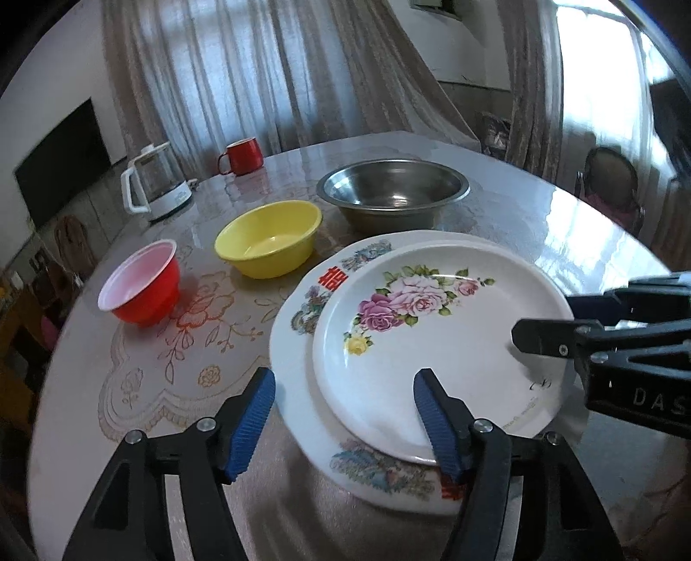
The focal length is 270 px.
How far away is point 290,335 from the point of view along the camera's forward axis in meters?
0.151

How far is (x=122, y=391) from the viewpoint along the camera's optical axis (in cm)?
17.6

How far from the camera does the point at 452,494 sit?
0.254ft

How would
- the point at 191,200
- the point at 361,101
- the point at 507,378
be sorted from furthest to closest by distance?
the point at 361,101, the point at 191,200, the point at 507,378

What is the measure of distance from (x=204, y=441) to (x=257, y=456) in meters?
0.092

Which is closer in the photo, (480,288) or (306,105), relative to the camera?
(480,288)

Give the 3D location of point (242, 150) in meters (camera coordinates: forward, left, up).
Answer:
(0.547, 0.248, 0.373)

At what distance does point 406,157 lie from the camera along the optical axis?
50.8cm

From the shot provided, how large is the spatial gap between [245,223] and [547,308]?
30.4cm

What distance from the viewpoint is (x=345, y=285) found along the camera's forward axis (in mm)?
172

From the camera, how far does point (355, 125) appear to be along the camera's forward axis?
1500mm

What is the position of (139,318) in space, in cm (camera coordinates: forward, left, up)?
(21.1, 20.7, -1.8)

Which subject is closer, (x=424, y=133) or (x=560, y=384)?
(x=560, y=384)

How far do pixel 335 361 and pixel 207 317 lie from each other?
0.507 feet

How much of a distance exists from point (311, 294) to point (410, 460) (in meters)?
0.119

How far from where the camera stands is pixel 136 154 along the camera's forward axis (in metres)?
1.149

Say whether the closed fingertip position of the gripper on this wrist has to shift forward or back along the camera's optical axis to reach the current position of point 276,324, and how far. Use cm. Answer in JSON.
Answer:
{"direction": "forward", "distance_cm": 2.5}

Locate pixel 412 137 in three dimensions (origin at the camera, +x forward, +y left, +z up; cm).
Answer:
(66.3, -20.6, 48.7)

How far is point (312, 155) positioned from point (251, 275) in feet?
1.674

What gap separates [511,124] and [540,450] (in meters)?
2.641

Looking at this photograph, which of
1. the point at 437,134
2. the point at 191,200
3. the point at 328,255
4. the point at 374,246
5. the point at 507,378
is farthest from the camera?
the point at 437,134

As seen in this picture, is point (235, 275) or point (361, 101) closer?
point (235, 275)

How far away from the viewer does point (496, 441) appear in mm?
61

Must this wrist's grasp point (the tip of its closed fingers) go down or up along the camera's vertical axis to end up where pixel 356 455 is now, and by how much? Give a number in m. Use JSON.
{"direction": "down", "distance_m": 0.031}

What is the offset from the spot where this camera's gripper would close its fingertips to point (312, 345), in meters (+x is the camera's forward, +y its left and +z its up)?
(0.012, 0.016, 0.011)

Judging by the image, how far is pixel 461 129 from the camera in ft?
5.150

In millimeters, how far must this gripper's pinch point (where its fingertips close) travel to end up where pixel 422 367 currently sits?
47
